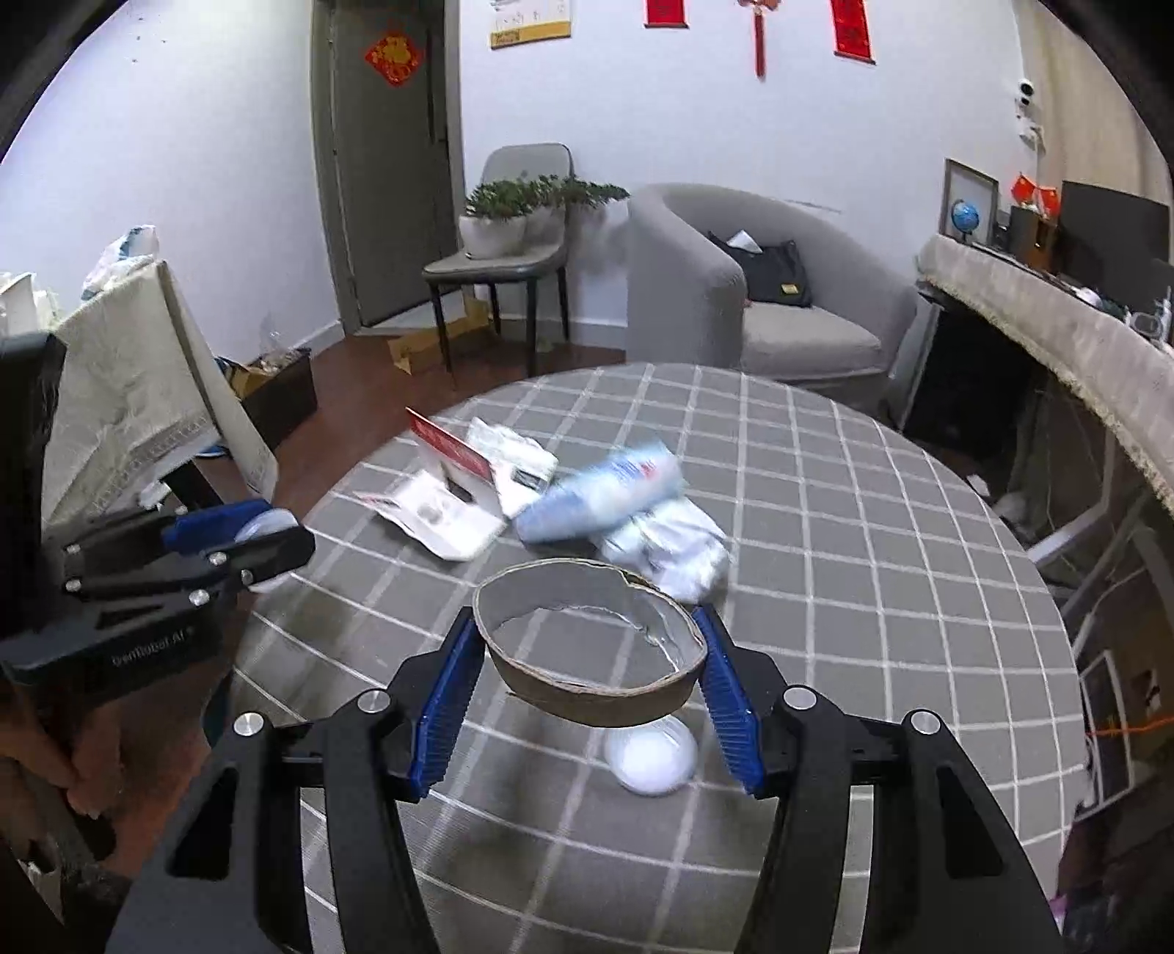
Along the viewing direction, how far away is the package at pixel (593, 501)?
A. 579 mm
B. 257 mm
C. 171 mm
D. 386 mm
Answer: C
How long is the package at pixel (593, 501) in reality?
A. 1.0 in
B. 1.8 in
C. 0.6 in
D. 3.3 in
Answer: D
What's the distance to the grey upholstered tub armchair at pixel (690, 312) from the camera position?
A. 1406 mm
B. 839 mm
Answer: B
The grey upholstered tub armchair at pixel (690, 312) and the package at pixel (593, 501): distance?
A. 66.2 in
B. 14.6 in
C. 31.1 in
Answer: C
